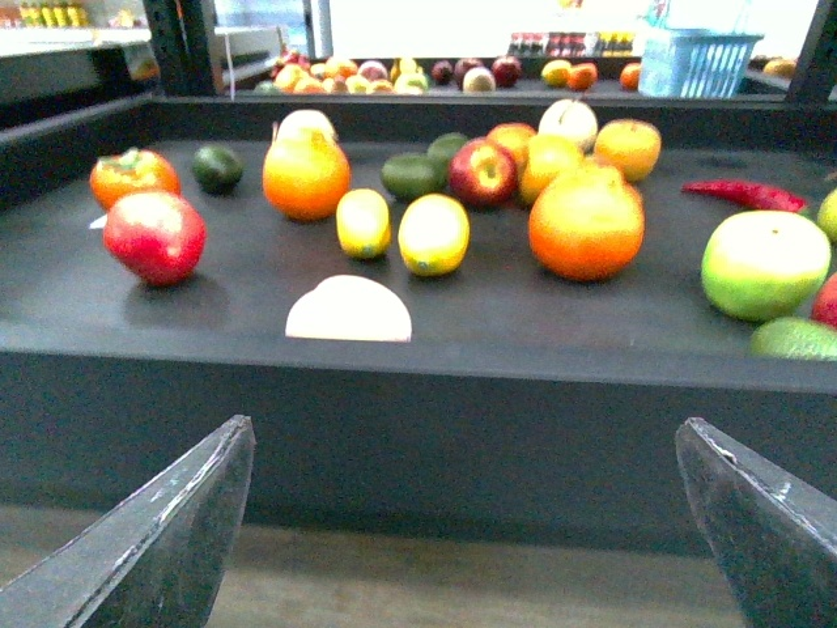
fingertips to the lemon seen at (434, 232) under 70 cm? Write 1 for yes and 0 for no.
Answer:
1
